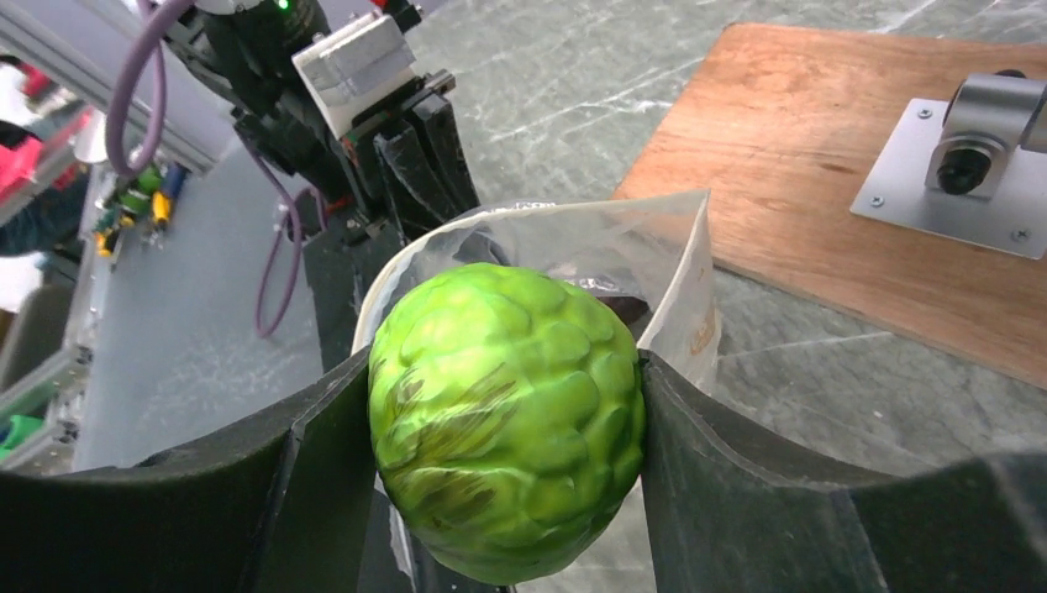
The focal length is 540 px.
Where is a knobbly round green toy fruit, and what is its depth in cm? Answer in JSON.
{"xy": [506, 402], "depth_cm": 10.2}
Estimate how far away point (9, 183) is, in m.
1.184
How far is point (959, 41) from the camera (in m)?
0.375
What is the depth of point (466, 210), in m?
0.339
